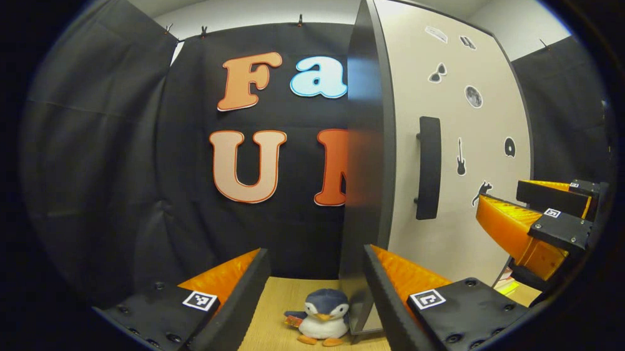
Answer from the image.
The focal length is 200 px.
Query: The point at (256, 88) to the point at (268, 113), how far? [centimetres] Just the number.
Result: 13.7
Query: The point at (416, 72) to the point at (194, 270), how far? [centimetres] Just the number.
Result: 113.2
Query: The point at (452, 171) to the point at (253, 257), how far? [centimetres] Just the number.
Result: 29.1
Query: Distance from camera to the point at (416, 72): does it exceed 56 centimeters?
Result: No.
Query: Range to the point at (253, 257)? [centimetres] Just the number.
Result: 12.9
Query: Which is further into the scene, the point at (452, 171) or the point at (194, 270)?
Result: point at (194, 270)
Query: distance from camera to the point at (271, 65)? [centimetres] Just the number.
Result: 69.6
